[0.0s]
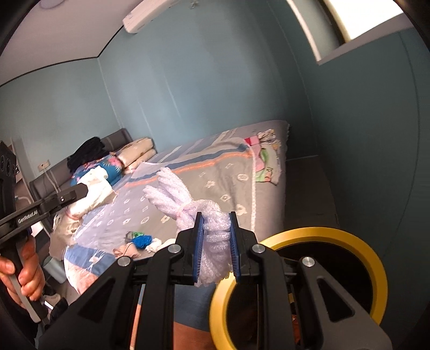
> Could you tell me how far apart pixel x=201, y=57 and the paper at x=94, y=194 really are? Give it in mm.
The distance is about 1839 mm.
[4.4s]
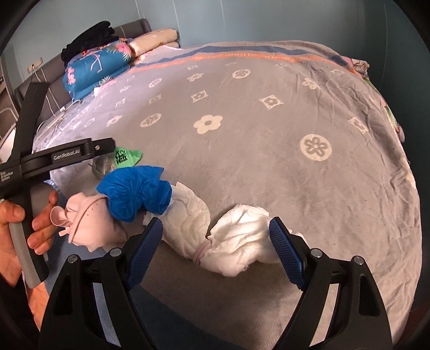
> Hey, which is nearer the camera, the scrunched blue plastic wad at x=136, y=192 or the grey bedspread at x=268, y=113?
The scrunched blue plastic wad is closest.
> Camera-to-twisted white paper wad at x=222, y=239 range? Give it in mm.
Depth: 110 mm.
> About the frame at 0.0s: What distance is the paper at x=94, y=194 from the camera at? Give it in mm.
Its depth is about 159 mm.
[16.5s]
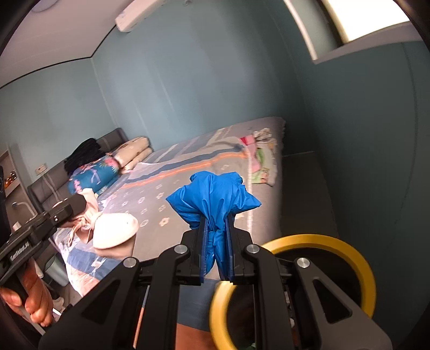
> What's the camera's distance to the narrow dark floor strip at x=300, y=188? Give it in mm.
I'd say 1177 mm.
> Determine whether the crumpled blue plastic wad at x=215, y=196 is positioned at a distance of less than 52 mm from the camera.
no
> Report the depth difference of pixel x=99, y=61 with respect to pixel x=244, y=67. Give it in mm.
433 mm more distance.
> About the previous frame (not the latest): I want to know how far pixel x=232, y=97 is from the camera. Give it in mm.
Close to 281 mm.
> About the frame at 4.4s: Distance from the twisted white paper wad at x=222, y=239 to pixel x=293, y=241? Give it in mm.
Just about 49 mm.
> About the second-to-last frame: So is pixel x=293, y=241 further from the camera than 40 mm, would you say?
yes
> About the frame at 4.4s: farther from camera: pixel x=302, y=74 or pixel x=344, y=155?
Probably pixel x=302, y=74.
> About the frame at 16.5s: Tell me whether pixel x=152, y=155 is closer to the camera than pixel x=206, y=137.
no
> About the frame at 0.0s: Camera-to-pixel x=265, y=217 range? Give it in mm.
Close to 466 mm.
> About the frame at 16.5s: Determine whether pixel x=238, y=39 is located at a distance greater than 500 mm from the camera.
yes
